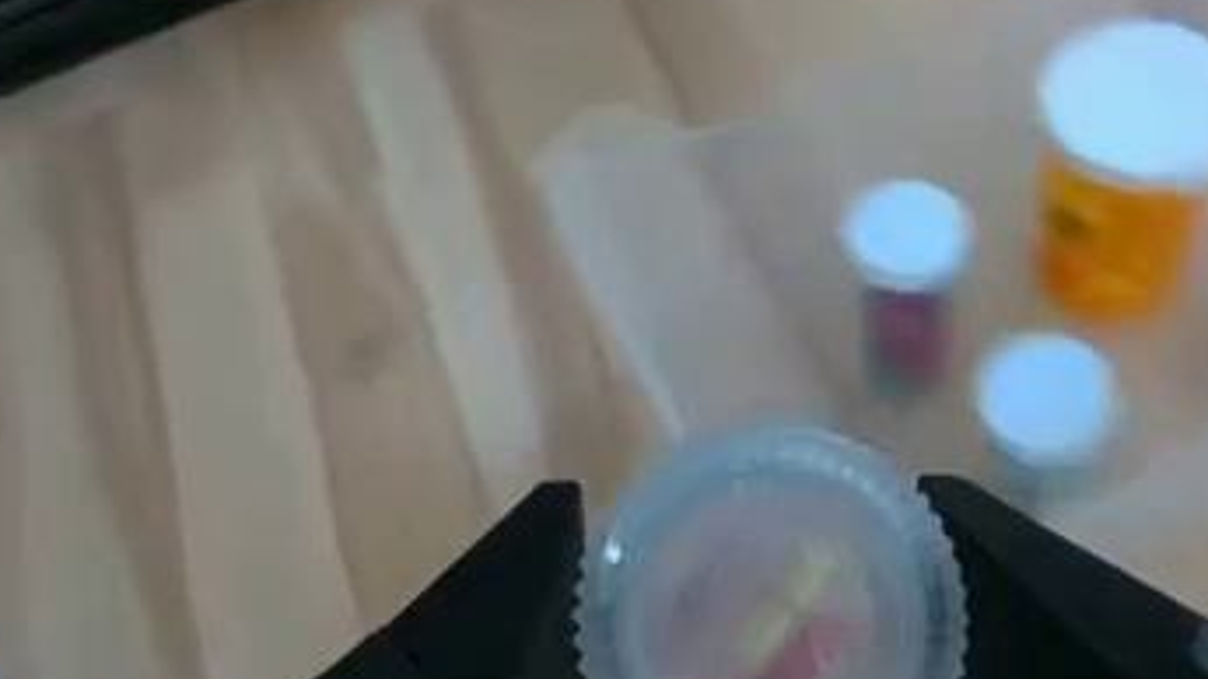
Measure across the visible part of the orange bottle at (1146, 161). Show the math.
True size ≈ 7.1 cm
Edge pixels: (1146, 22), (1146, 309)
Size in the image = 309 - 22 = 287 px
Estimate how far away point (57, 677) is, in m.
0.304
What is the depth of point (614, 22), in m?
0.385
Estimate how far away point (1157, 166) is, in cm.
23.7
